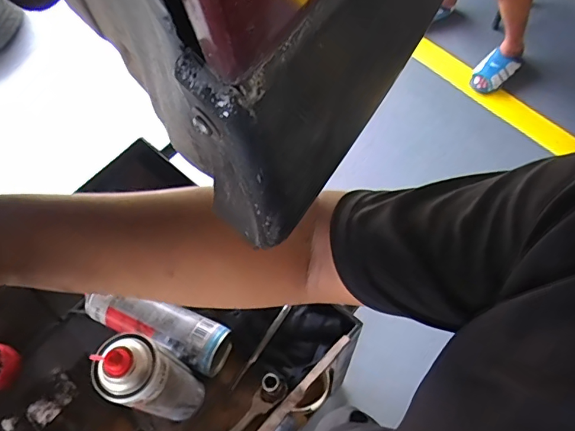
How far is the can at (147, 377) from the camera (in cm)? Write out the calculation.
Edge pixels: (90, 358), (204, 393)
Physical span ≈ 13.4 cm
Span in pixels = √((204 − 90)² + (393 − 358)²) = 119 px
Focal length ≈ 470 px
Distance from the camera = focal length × physical span / span in pixels = 470 × 13.4 / 119 = 52.9 cm
